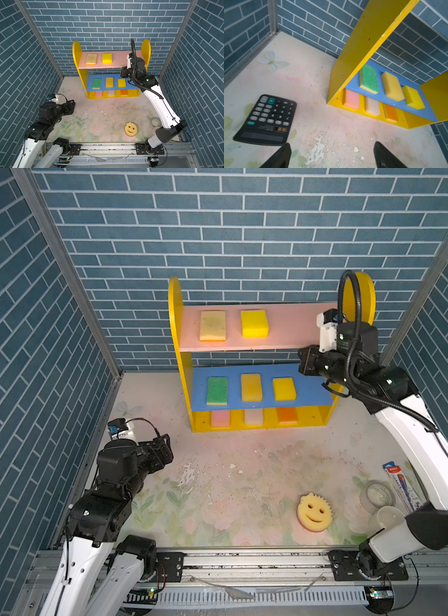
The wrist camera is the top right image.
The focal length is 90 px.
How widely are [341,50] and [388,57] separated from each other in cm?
28.8

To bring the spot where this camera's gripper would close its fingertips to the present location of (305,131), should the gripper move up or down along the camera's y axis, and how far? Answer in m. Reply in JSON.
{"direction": "down", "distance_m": 0.096}

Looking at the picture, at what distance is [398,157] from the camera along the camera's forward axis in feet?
1.381

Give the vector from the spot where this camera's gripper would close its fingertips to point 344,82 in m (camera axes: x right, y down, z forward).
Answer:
(0.030, -0.061, 0.207)

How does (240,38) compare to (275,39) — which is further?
(275,39)

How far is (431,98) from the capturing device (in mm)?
503

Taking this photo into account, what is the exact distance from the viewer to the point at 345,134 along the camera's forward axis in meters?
0.369

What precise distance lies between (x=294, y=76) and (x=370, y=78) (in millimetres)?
312

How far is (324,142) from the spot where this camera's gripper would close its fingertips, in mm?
270

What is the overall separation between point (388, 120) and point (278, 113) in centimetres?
52.0

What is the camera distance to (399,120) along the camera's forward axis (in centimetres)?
54.3

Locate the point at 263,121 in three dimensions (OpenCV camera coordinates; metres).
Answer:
(-0.211, 0.102, 0.254)

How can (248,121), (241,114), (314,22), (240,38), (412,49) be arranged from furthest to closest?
(412,49) → (314,22) → (240,38) → (241,114) → (248,121)

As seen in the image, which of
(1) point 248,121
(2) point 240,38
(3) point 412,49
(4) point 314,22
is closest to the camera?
(1) point 248,121

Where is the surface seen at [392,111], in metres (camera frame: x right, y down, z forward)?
(0.311, 0.145, 0.523)

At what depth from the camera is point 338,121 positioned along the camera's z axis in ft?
1.264

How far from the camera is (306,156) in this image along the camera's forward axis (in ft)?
0.904

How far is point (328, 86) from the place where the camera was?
1.516 feet

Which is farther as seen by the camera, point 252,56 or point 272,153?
point 252,56

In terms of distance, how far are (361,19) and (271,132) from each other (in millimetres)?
423

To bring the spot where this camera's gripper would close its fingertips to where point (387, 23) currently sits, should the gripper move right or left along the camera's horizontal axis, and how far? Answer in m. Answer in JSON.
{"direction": "right", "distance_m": 0.100}

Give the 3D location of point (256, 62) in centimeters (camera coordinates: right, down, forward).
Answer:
(-32.0, -8.1, 37.0)

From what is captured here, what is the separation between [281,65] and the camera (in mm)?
412

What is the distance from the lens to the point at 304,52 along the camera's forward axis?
512mm

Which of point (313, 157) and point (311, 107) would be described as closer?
point (313, 157)

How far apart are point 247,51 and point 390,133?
770mm

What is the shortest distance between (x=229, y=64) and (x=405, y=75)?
953 mm
